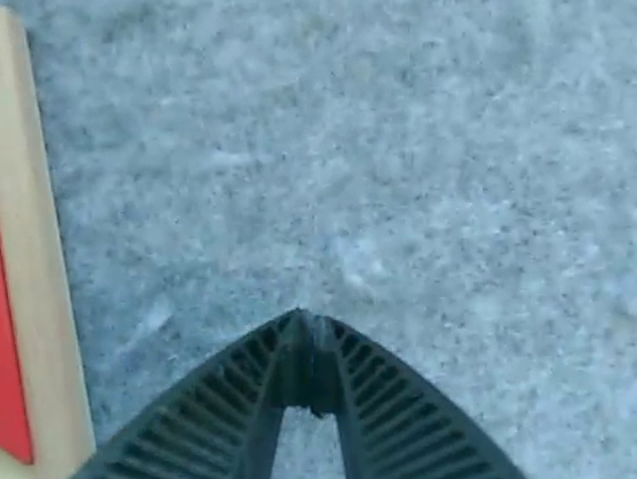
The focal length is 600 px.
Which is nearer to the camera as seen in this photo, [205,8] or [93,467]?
[93,467]

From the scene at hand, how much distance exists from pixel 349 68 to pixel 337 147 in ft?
0.07

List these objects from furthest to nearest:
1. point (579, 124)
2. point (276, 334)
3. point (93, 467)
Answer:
point (579, 124) → point (276, 334) → point (93, 467)

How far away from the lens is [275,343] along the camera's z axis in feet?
0.39

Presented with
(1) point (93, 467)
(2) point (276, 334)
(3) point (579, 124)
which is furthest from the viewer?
(3) point (579, 124)

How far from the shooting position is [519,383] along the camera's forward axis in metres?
0.14

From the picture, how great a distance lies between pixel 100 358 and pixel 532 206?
0.11 meters

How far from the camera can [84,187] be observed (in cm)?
14.9

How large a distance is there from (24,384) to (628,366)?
136mm

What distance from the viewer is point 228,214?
148mm

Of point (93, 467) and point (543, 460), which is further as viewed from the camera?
point (543, 460)

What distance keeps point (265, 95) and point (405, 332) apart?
68 mm

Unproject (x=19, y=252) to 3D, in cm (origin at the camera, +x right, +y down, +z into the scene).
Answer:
(-6.8, 0.3, 13.9)

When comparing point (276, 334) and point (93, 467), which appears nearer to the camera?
point (93, 467)

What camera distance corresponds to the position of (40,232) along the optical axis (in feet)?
0.46

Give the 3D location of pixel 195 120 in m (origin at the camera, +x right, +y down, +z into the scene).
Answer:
(-0.031, -0.030, 0.151)

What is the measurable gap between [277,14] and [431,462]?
11.5 centimetres

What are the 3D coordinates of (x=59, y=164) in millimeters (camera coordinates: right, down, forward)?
(-64, -18, 150)

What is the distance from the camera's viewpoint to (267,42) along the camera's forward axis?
0.15 meters

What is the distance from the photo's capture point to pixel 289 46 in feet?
0.50

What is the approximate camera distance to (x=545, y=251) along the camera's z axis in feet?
0.48

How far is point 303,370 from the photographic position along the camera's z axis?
4.70 inches

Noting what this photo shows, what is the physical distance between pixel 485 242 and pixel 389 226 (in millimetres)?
23
